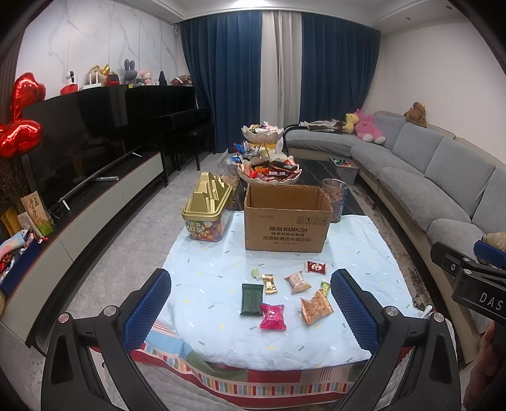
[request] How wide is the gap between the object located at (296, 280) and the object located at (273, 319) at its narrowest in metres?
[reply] 0.045 m
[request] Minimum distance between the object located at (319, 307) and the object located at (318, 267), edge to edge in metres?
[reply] 0.078 m
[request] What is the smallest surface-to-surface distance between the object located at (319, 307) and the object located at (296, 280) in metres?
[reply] 0.024 m
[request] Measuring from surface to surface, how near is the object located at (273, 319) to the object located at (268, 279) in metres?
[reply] 0.044 m
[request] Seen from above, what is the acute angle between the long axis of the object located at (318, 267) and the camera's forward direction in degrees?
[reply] 69°
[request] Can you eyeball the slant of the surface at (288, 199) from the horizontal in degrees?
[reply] 88°
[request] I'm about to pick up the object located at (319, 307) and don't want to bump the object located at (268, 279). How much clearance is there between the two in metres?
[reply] 0.074 m
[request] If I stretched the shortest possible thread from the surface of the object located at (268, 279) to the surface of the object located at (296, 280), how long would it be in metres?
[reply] 0.028 m
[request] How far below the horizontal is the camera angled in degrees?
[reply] 31°
